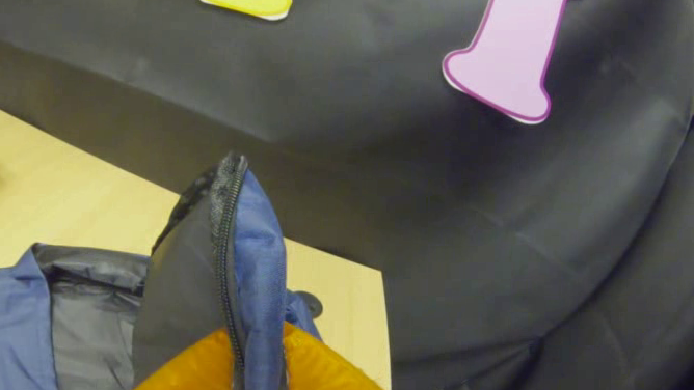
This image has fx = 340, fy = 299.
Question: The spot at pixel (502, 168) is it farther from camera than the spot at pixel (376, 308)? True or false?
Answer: false

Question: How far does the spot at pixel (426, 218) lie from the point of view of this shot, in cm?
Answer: roughly 51.0cm

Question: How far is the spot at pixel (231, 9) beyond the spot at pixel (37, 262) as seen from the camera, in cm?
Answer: roughly 13.4cm

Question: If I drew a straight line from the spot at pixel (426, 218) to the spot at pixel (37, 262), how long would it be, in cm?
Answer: roughly 52.2cm

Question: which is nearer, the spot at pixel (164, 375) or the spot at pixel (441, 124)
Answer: the spot at pixel (164, 375)

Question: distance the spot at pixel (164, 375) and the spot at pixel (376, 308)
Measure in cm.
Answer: roughly 48.0cm

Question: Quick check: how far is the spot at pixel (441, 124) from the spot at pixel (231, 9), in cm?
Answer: roughly 32.8cm

